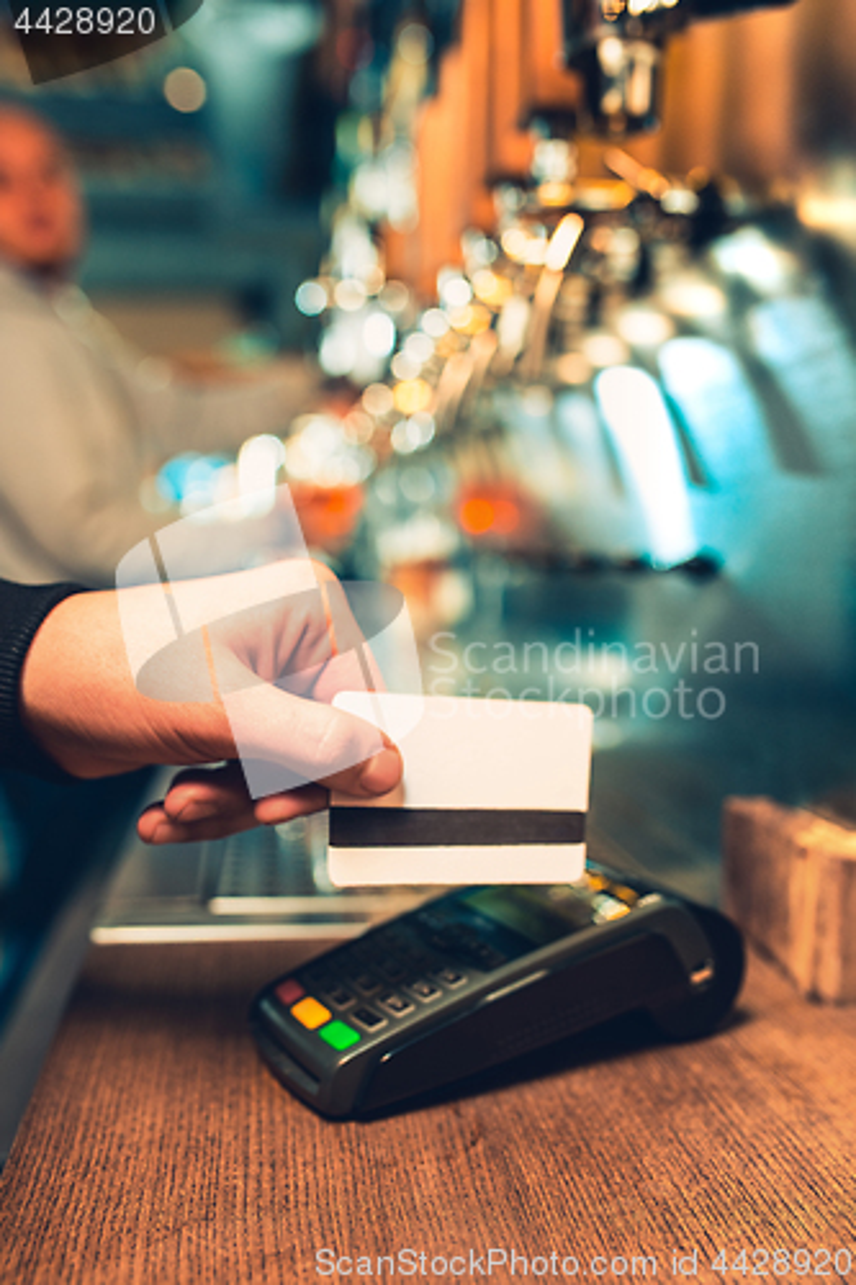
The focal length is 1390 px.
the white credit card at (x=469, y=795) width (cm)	8.4
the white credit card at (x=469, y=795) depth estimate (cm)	44.1
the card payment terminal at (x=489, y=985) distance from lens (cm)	46.8
